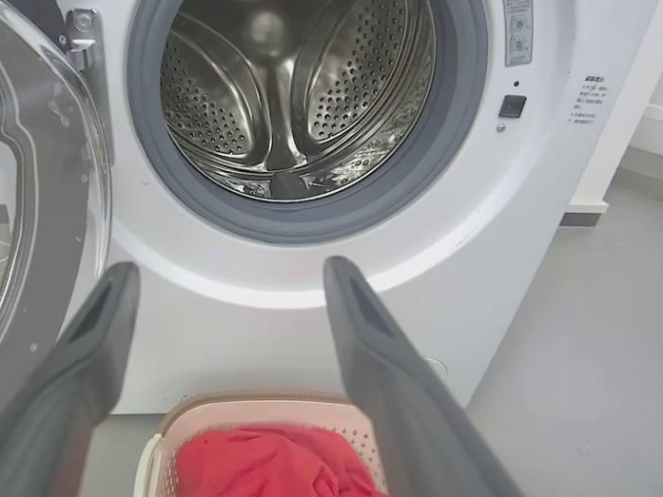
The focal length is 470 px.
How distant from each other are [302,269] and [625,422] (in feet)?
2.034

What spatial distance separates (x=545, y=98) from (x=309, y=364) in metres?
0.401

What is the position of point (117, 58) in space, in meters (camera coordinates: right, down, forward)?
(-0.187, -0.168, 0.381)

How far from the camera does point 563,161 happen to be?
0.514 metres

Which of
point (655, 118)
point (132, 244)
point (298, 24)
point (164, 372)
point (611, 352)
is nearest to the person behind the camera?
point (132, 244)

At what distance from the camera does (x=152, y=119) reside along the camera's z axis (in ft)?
1.363

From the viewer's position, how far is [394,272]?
0.567 meters

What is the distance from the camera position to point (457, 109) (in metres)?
0.479

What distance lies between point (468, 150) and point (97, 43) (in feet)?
1.222

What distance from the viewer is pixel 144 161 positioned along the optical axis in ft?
1.430

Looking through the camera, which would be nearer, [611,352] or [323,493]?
[323,493]

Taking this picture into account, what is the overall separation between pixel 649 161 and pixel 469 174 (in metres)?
1.546

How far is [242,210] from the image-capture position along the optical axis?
50.6 cm

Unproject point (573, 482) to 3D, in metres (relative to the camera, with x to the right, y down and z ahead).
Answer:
(0.331, 0.325, 0.701)

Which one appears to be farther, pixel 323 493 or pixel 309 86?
pixel 309 86

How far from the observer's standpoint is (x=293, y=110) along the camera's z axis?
82.8 centimetres

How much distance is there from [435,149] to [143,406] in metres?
0.492

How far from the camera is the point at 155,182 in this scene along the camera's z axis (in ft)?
1.478

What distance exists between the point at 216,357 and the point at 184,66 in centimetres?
47.7

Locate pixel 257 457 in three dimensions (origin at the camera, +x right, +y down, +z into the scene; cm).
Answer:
(-8.3, 23.4, 51.6)

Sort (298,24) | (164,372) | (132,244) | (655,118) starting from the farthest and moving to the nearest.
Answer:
(655,118) → (298,24) → (164,372) → (132,244)

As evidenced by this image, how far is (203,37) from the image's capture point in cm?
71.8

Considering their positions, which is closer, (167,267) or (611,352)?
(167,267)
